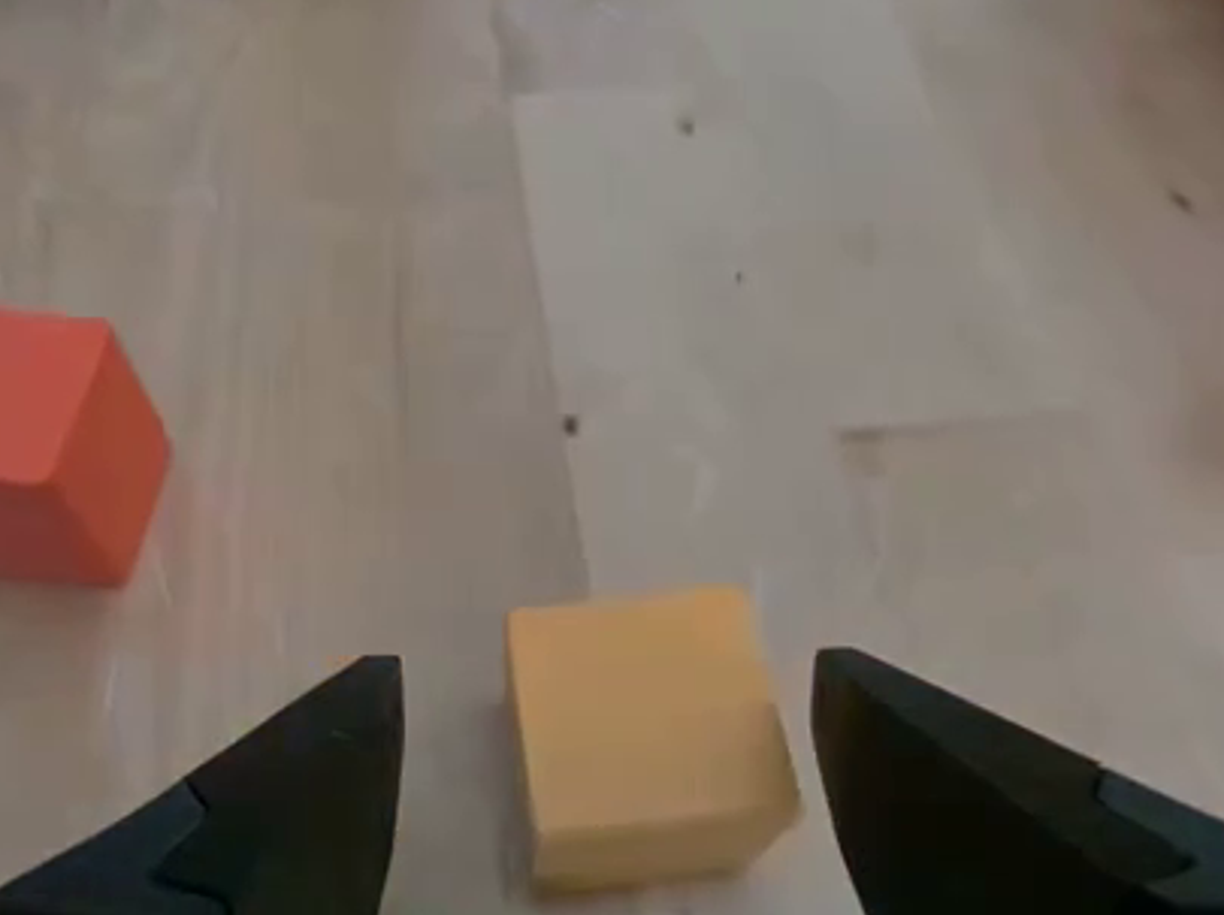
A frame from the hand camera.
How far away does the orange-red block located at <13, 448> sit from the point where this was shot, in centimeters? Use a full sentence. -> The orange-red block located at <13, 448> is at a depth of 13 cm.
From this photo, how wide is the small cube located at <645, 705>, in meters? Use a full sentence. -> A gripper closing on the small cube located at <645, 705> needs an opening of about 0.03 m.
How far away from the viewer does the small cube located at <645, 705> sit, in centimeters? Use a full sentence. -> The camera is separated from the small cube located at <645, 705> by 12 cm.
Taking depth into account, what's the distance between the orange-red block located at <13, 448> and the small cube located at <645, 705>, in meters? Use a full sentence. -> The straight-line distance between the orange-red block located at <13, 448> and the small cube located at <645, 705> is 0.09 m.
